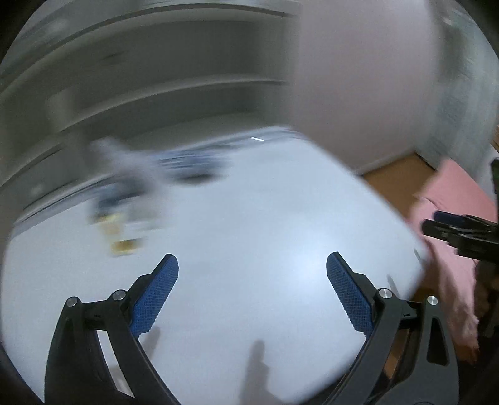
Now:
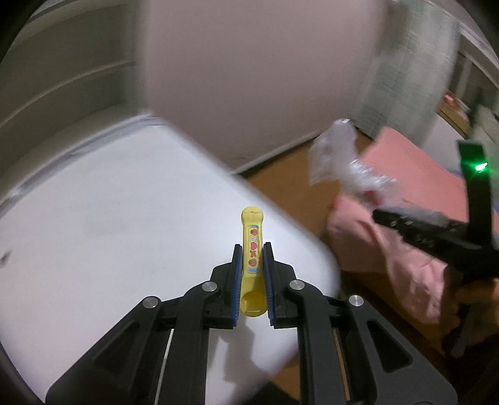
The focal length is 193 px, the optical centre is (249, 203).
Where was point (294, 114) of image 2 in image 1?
[371, 140]
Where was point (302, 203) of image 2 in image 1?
hidden
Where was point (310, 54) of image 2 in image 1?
[388, 84]
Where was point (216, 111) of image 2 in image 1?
[314, 129]
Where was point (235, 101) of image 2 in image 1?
[330, 123]
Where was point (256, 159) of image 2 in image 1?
hidden
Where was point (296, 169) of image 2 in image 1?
hidden
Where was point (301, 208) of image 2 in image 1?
hidden
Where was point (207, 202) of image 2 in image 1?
[361, 207]
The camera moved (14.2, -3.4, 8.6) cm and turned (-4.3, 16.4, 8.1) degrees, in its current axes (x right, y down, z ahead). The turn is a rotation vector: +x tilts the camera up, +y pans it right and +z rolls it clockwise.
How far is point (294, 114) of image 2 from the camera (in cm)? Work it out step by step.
Same point in image 1: (371, 140)
Lens distortion: too large to triangulate
Depth ~ 116.8 cm
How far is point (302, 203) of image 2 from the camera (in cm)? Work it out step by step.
Same point in image 1: hidden, so can't triangulate
Depth ~ 117.4 cm
